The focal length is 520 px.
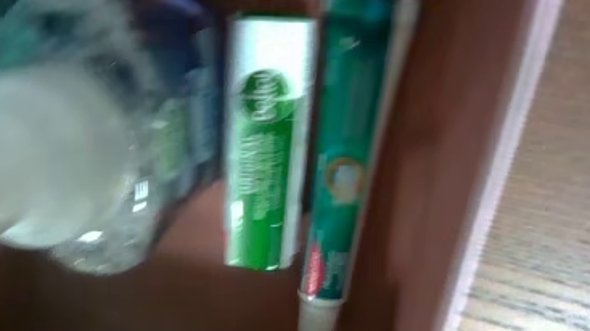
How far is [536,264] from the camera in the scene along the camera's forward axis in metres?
0.231

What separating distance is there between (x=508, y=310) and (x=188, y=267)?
0.487 ft

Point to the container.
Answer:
(507, 143)

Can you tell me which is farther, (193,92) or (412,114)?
(412,114)

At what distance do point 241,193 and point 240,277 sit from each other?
0.287 ft

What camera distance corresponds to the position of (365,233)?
0.779 ft

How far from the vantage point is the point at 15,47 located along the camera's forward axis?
0.133 meters

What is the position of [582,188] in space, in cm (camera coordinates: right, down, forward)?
(11.3, 1.0, 22.1)

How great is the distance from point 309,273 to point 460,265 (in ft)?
0.310

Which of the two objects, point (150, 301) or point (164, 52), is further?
point (150, 301)

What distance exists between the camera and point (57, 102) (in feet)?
0.362

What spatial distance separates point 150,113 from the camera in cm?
13.6

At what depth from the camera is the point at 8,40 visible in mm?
135

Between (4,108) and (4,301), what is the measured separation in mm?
183

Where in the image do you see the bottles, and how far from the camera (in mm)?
[44,174], 106 mm

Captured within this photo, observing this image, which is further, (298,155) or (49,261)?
(49,261)

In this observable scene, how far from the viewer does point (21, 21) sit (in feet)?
0.438

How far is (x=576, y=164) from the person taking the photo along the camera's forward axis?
21.9 centimetres

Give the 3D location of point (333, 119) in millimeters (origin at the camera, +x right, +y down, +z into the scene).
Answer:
(14, -18, 211)
